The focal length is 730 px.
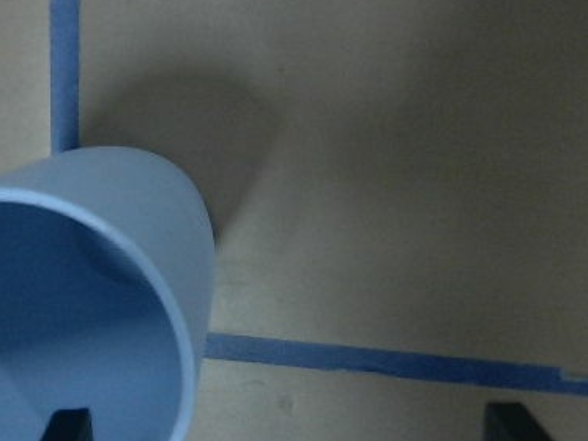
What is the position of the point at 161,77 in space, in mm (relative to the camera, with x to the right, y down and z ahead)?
(-45, -48, 243)

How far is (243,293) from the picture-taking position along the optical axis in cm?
26.4

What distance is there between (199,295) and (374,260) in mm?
88

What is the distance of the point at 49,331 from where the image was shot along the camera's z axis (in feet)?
0.766

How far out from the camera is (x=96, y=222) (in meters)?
0.146

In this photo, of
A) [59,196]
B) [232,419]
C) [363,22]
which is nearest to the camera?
[59,196]

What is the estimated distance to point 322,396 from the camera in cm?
27.5

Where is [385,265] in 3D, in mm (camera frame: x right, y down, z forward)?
(31, 15, 259)

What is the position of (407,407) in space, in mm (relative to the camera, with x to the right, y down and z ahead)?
(40, 67, 274)

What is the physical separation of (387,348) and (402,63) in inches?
3.97

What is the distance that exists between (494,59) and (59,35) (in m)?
0.144

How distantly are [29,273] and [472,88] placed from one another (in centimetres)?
15.7

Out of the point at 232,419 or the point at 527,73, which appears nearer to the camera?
the point at 527,73

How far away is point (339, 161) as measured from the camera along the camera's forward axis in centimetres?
24.9

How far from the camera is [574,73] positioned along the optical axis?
239mm

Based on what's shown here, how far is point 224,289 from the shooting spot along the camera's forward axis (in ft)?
0.866

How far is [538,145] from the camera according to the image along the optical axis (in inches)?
9.69

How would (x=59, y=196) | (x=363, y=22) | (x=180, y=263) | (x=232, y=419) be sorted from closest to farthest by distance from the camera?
(x=59, y=196) < (x=180, y=263) < (x=363, y=22) < (x=232, y=419)

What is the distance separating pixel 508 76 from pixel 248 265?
0.108 metres

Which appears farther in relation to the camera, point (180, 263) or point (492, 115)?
point (492, 115)

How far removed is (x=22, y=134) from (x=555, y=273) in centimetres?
19.0

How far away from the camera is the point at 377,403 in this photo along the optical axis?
27.5 cm

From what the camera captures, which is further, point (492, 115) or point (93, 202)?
point (492, 115)
